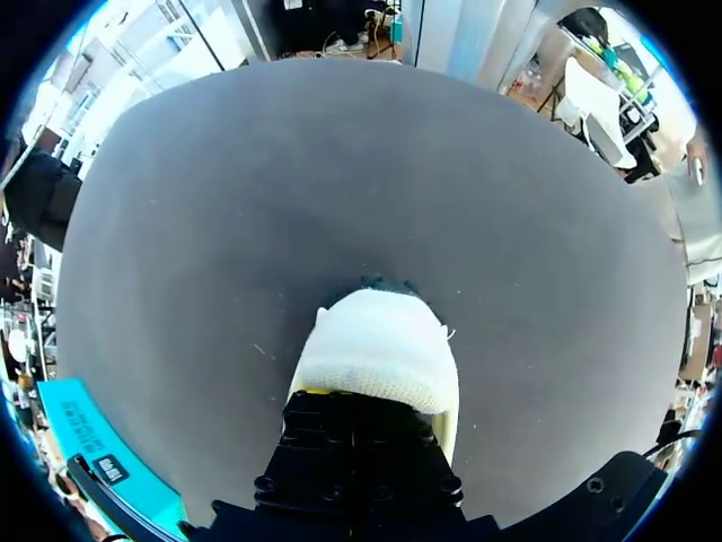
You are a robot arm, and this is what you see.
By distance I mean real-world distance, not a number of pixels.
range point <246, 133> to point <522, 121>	12.6in
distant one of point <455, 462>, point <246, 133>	point <246, 133>
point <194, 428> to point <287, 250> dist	8.4in
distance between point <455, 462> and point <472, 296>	5.8in
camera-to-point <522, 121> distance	7.4in
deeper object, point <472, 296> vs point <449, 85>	point <449, 85>
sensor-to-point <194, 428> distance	6.5in
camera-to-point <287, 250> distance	7.2in
